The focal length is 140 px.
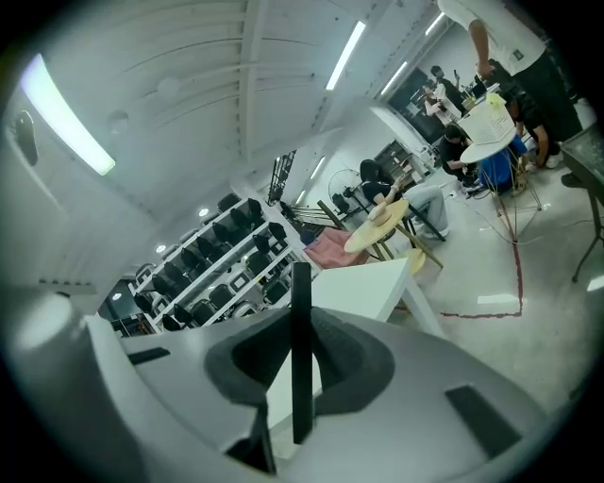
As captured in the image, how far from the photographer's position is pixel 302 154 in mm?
4220

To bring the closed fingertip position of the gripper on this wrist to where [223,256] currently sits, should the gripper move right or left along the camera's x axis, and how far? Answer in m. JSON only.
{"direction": "left", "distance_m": 0.953}

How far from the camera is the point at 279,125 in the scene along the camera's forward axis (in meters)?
2.318

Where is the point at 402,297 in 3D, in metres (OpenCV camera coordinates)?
(0.332, 0.192, 0.393)

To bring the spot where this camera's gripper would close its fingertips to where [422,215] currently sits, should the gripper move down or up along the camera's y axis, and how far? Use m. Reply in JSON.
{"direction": "up", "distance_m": 0.287}

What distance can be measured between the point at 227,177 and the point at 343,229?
3788 mm

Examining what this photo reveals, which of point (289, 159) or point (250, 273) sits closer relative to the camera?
point (250, 273)

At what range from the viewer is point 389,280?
1.180ft

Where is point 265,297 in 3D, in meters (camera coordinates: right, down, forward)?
(-0.443, 0.718, 1.656)

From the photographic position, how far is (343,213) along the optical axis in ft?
17.916

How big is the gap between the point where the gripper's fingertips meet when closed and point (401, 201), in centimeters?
117.0

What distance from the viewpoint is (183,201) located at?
187.8 cm

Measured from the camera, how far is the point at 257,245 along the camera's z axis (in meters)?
1.581

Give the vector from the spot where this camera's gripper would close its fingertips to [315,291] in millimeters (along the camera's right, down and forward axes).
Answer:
(80, 224, 615)

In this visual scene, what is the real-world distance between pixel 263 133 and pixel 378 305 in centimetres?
299.2

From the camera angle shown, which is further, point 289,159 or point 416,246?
point 289,159

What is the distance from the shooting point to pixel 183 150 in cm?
140.0

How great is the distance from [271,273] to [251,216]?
93.6 cm

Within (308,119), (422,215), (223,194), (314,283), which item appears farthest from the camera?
(308,119)

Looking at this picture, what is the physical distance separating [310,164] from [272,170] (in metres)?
1.899

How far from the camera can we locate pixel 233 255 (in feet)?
5.207

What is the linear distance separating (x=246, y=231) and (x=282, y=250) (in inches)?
20.74

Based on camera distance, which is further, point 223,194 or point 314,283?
point 223,194

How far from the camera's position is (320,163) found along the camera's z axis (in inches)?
188.11

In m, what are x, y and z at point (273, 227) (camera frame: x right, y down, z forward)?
(-0.335, -0.136, 1.655)

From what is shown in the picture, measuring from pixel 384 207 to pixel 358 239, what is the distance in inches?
12.26

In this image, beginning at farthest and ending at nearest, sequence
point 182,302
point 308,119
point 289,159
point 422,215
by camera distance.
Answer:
point 289,159 → point 308,119 → point 182,302 → point 422,215
